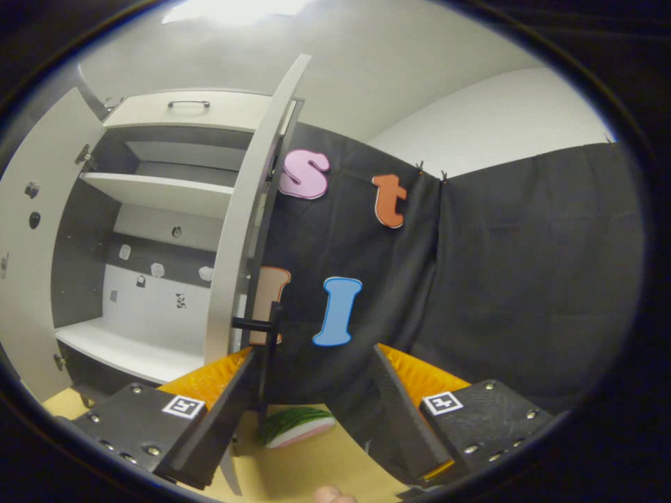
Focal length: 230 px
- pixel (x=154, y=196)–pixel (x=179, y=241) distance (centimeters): 20
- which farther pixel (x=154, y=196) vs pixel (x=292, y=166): pixel (x=292, y=166)
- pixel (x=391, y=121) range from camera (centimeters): 182
